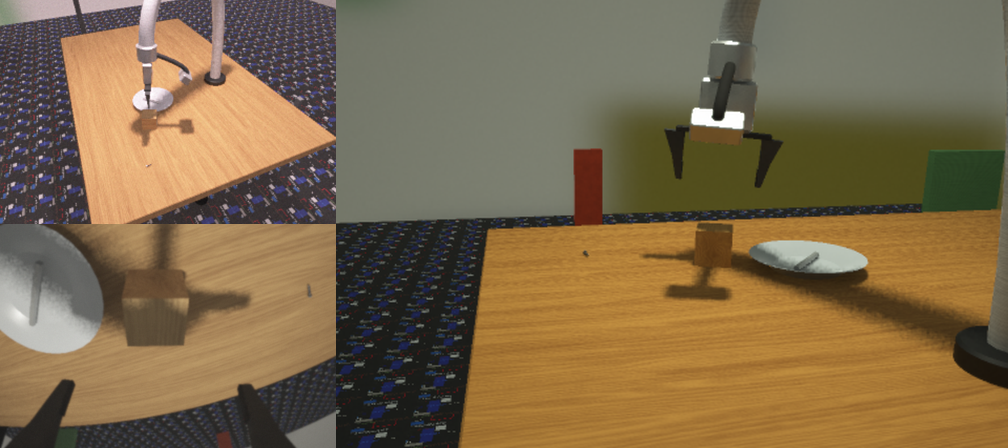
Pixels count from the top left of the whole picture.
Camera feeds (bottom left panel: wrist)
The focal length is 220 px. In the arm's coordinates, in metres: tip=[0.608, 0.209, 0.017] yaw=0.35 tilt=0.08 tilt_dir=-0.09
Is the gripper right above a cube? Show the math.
Cube: pixel (154, 307)
Going straight down, the gripper lands at: (153, 320)
Offset right in the picture: about 0.001 m
Offset up in the picture: about 0.012 m
Picture right, in the arm's axes = (cos(yaw), sin(yaw)) = (cos(0.35), sin(0.35)) = (0.939, 0.343)
Picture up, in the arm's axes = (-sin(yaw), cos(yaw)) = (-0.343, 0.939)
Move = offset right * picture right + offset up * picture up = 0.001 * (0.939, 0.343) + 0.012 * (-0.343, 0.939) = (-0.003, 0.012) m
Target = tip + move = (0.608, 0.209) + (-0.003, 0.012) = (0.605, 0.221) m
Distance to move = sqrt((-0.003)^2 + 0.012^2) = 0.012 m
Lined up (within 0.02 m)? 0.012 < 0.02, so yes
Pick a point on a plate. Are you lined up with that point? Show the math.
Plate: pixel (58, 288)
Going straight down, the gripper lands at: (153, 320)
Offset right in the picture: about -0.092 m
Offset up in the picture: about 0.008 m
Picture right, in the arm's axes = (cos(yaw), sin(yaw)) = (cos(0.35), sin(0.35)) = (0.939, 0.343)
Picture up, in the arm's axes = (-sin(yaw), cos(yaw)) = (-0.343, 0.939)
Move = offset right * picture right + offset up * picture up = -0.092 * (0.939, 0.343) + 0.008 * (-0.343, 0.939) = (-0.089, -0.024) m
Target = tip + move = (0.608, 0.209) + (-0.089, -0.024) = (0.519, 0.185) m
Distance to move = sqrt((-0.089)^2 + (-0.024)^2) = 0.092 m
Lined up (within 0.02 m)? 0.092 >= 0.02, so no
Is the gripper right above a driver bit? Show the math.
Driver bit: pixel (35, 292)
Going straight down, the gripper lands at: (153, 320)
Offset right in the picture: about -0.114 m
Offset up in the picture: about 0.011 m
Picture right, in the arm's axes = (cos(yaw), sin(yaw)) = (cos(0.35), sin(0.35)) = (0.939, 0.343)
Picture up, in the arm's axes = (-sin(yaw), cos(yaw)) = (-0.343, 0.939)
Move = offset right * picture right + offset up * picture up = -0.114 * (0.939, 0.343) + 0.011 * (-0.343, 0.939) = (-0.111, -0.029) m
Target = tip + move = (0.608, 0.209) + (-0.111, -0.029) = (0.497, 0.180) m
Distance to move = sqrt((-0.111)^2 + (-0.029)^2) = 0.115 m
Lined up (within 0.02 m)? 0.115 >= 0.02, so no
